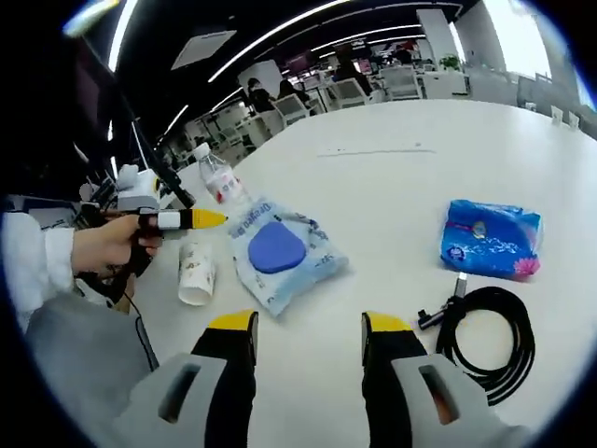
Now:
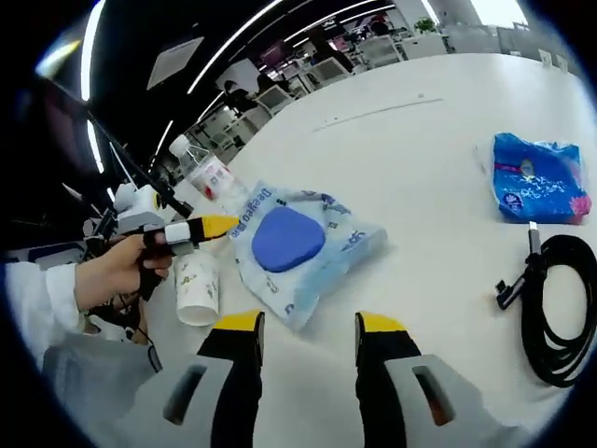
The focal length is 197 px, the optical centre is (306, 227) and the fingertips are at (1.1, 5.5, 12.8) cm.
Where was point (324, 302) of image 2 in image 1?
[295, 300]
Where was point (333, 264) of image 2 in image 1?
[307, 275]
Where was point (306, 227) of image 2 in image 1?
[292, 243]
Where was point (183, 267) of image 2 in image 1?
[189, 255]
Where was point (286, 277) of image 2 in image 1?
[272, 278]
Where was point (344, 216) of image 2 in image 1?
[323, 241]
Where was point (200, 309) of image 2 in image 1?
[198, 291]
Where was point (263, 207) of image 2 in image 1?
[262, 219]
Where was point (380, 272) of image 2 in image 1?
[339, 286]
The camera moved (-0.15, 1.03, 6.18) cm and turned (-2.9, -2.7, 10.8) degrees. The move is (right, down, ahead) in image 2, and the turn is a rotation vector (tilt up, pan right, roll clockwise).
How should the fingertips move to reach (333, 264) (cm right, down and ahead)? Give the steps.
Same point in image 1: (307, 275)
Lens distortion: small
Without the rotation = (307, 275) rotated by (2.9, 2.7, -10.8) degrees = (324, 263)
Parallax in x = 324 - 333 = -9 px, too small to triangulate
Depth ≈ 14.7 cm
Right of the camera = (x - centre x) · depth / focal length = (333 - 306) · 14.7 / 197 = 2.0 cm
Down from the camera = (y - centre y) · depth / focal length = (264 - 227) · 14.7 / 197 = 2.8 cm
Offset = (right, down, depth) - fingertips = (2.0, 2.8, 14.7) - (1.1, 5.5, 12.8) = (0.9, -2.7, 1.9) cm
Is that point where the fingertips would close? no
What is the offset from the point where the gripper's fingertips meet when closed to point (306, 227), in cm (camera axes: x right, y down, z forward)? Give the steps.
Same point in image 1: (292, 243)
Lens distortion: small
Without the rotation = (292, 243) rotated by (2.9, 2.7, -10.8) degrees = (304, 234)
Parallax in y = 234 - 227 = 7 px, too small to triangulate
Depth ≈ 20.4 cm
Right of the camera = (x - centre x) · depth / focal length = (306 - 306) · 20.4 / 197 = 0.0 cm
Down from the camera = (y - centre y) · depth / focal length = (227 - 227) · 20.4 / 197 = 0.0 cm
Offset = (right, down, depth) - fingertips = (0.0, 0.0, 20.4) - (1.1, 5.5, 12.8) = (-1.1, -5.5, 7.6) cm
Is that point where the fingertips would close? no
